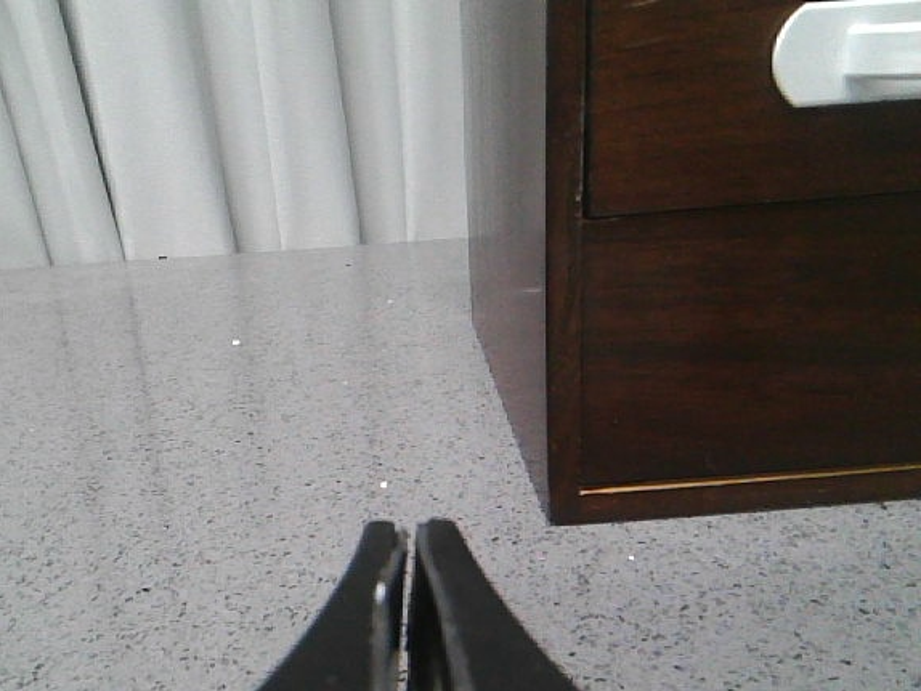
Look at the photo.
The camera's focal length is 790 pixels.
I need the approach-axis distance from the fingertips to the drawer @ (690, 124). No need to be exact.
Roughly 16 cm.
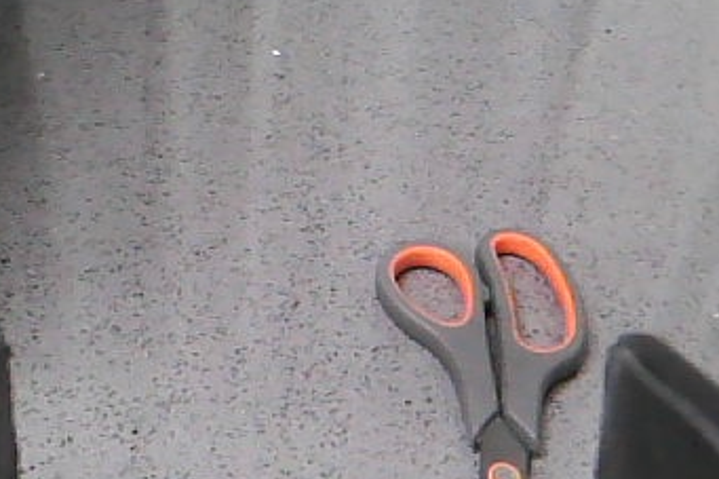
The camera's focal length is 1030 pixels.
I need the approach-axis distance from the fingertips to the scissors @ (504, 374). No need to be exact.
Roughly 21 cm.
